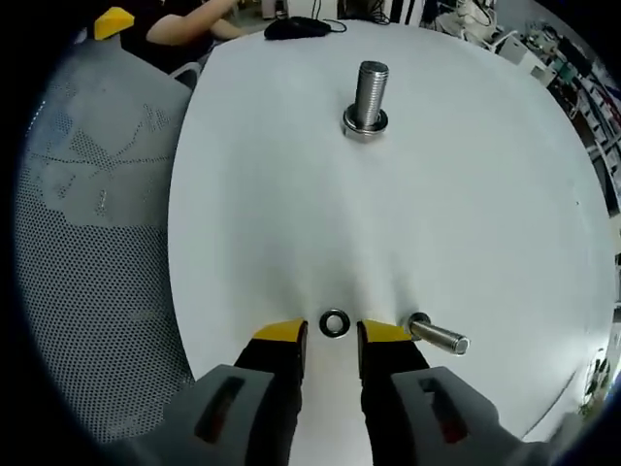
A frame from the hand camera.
Input: Figure out whether point x=375, y=335 or point x=384, y=162 is nearer the camera.
A) point x=375, y=335
B) point x=384, y=162
Output: A
Input: please estimate depth for point x=468, y=341
A) 6 centimeters
B) 2 centimeters
C) 4 centimeters
Output: A
Input: What's the distance from my viewpoint to point x=243, y=235?
A) 14 centimeters
B) 8 centimeters
Output: A
Input: Checking: how far is point x=362, y=280 from my camera right now?
A) 13 centimeters
B) 28 centimeters
Output: A
